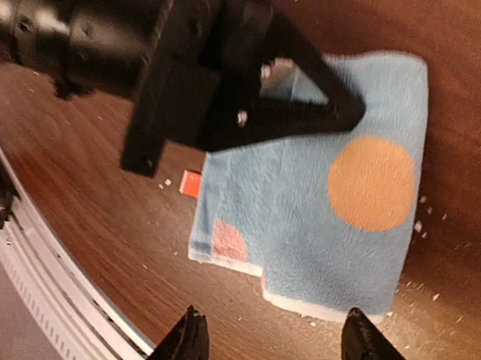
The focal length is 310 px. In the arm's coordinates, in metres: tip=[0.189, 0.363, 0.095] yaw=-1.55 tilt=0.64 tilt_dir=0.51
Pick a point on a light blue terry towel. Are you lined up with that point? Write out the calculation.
Light blue terry towel: pixel (307, 213)
Spot straight below the gripper: (310, 284)
Offset right in the image: about -0.002 m
Offset up in the image: about 0.035 m
Image right, in the arm's axes = (cos(yaw), sin(yaw)) = (cos(-1.55), sin(-1.55)) = (0.021, -1.000)
Image up, in the arm's axes = (-sin(yaw), cos(yaw)) = (1.000, 0.021)
Move = offset right * image right + offset up * image up = -0.002 * (0.021, -1.000) + 0.035 * (1.000, 0.021) = (0.035, 0.003) m
Target = tip + move = (0.189, 0.363) + (0.035, 0.003) = (0.224, 0.366) m
Length of the move = sqrt(0.035^2 + 0.003^2) = 0.035 m
Lined up (within 0.02 m)? 0.035 >= 0.02, so no
